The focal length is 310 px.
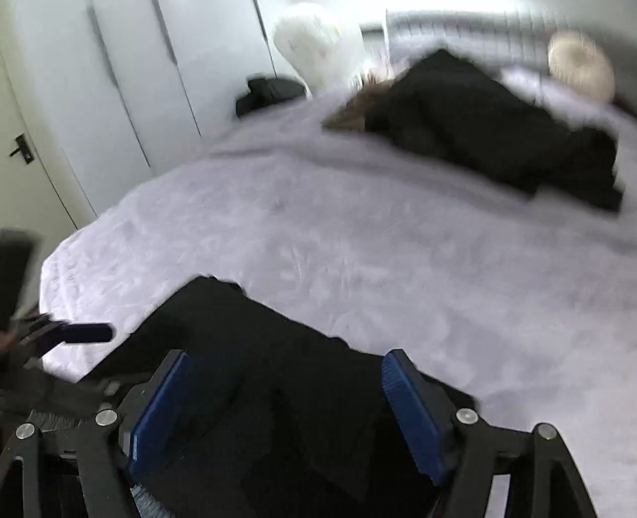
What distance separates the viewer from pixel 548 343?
21.2 cm

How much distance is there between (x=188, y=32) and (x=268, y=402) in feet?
6.28

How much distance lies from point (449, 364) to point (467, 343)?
2.7cm

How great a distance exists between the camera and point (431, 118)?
17.73 inches

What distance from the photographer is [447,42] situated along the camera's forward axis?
1252mm

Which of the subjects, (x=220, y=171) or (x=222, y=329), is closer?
(x=222, y=329)

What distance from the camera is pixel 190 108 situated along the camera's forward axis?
1.51 meters

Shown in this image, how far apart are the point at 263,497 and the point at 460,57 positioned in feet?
2.57

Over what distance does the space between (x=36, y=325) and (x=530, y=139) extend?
62.6 centimetres

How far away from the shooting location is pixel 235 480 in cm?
16.5

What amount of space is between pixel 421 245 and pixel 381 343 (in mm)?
141

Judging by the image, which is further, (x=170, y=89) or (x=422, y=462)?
(x=170, y=89)

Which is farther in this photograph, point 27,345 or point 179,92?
point 179,92

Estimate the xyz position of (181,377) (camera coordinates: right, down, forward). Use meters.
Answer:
(-0.047, 0.042, 0.095)

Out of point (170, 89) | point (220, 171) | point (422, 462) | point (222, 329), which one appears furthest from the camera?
point (170, 89)

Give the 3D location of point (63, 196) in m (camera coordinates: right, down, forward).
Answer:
(-1.439, -0.381, 1.301)

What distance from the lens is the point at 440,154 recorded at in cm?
46.9

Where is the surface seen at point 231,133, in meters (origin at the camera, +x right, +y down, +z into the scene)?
(-0.235, -0.354, 0.795)

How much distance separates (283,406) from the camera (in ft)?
0.68

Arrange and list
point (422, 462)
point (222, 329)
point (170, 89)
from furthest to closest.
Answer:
point (170, 89), point (222, 329), point (422, 462)

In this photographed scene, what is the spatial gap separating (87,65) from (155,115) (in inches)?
19.54

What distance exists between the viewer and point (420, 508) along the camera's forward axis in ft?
0.45

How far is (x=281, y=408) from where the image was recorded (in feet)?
0.68
